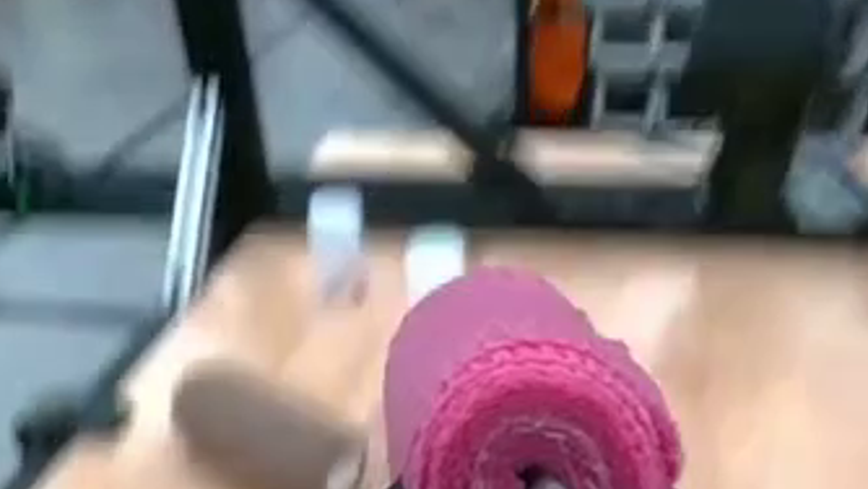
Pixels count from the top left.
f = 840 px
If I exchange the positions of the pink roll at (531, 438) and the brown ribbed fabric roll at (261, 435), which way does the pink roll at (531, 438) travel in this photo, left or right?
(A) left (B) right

(A) left

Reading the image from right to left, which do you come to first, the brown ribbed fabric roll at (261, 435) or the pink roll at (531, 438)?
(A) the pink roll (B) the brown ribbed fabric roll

(A) the pink roll

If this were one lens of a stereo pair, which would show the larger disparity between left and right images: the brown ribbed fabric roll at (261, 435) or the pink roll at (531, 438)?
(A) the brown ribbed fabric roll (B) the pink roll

(B) the pink roll

